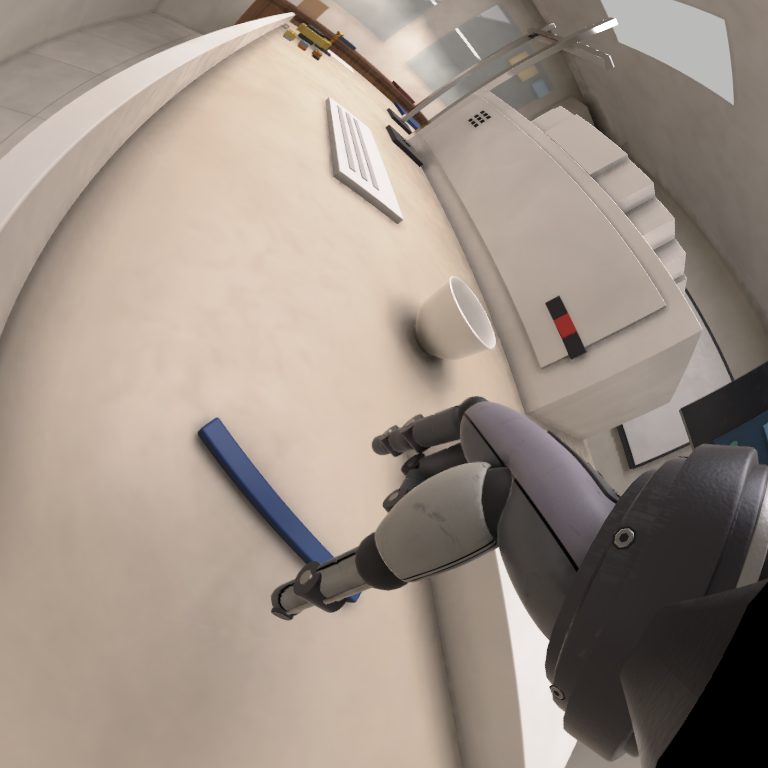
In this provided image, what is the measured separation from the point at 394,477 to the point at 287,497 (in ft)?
0.37

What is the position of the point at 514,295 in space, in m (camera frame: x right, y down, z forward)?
(0.318, -0.216, 0.759)

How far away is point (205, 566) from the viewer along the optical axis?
0.471ft

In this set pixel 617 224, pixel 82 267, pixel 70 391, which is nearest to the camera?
pixel 70 391

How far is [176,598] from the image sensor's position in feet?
0.40

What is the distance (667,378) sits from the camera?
2.282ft

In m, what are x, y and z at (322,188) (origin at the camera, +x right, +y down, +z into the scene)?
(-0.088, -0.278, 0.419)

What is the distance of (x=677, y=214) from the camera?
2592 millimetres

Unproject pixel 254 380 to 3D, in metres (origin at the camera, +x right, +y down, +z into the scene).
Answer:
(-0.090, -0.002, 0.221)

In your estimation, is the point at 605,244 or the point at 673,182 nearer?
the point at 605,244

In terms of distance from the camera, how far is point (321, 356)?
0.929 feet

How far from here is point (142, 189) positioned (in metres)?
0.19

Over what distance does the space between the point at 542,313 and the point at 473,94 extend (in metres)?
0.90

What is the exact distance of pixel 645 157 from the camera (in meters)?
2.66

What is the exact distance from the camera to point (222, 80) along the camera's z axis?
0.34 meters

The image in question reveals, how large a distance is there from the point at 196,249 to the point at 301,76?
0.87m

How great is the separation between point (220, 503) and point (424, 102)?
6.357 ft

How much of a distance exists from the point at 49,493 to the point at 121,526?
4.1 cm

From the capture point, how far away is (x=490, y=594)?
0.22 metres

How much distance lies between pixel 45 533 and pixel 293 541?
14.1cm

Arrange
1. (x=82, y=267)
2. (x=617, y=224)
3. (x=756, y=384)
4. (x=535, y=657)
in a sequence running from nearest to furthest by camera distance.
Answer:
(x=82, y=267), (x=535, y=657), (x=617, y=224), (x=756, y=384)

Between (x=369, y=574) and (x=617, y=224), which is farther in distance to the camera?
(x=617, y=224)

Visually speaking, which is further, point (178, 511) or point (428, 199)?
point (428, 199)
